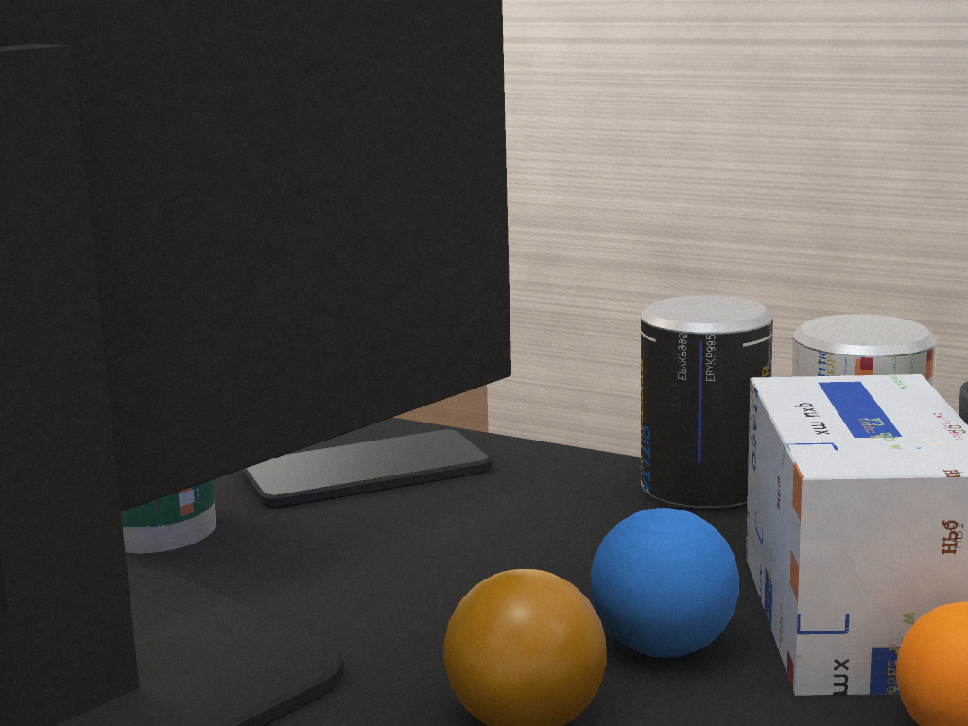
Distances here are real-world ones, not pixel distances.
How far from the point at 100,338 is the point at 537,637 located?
0.210 meters

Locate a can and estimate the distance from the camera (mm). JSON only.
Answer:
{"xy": [700, 398], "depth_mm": 802}

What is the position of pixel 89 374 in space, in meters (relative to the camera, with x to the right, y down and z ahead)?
(-0.157, 0.005, 0.580)

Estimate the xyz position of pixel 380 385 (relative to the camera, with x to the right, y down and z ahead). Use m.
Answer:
(-0.053, 0.011, 0.740)

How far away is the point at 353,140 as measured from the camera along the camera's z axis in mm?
699

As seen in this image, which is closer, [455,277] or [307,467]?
[455,277]

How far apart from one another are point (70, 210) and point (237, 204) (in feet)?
0.346

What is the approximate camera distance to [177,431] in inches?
25.59

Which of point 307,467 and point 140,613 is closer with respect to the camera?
point 140,613

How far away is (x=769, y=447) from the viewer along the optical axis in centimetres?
67.4

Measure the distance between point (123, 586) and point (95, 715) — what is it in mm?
54

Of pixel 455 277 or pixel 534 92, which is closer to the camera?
pixel 455 277

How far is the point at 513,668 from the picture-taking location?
564mm

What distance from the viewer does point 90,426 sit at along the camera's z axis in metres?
0.584

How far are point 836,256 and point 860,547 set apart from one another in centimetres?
59.0

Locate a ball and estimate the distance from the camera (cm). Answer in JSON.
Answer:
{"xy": [525, 649], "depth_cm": 56.4}

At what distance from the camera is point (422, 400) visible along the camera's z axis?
0.765 metres

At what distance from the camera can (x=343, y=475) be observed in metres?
0.873

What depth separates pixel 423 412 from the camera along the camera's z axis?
137.26 inches
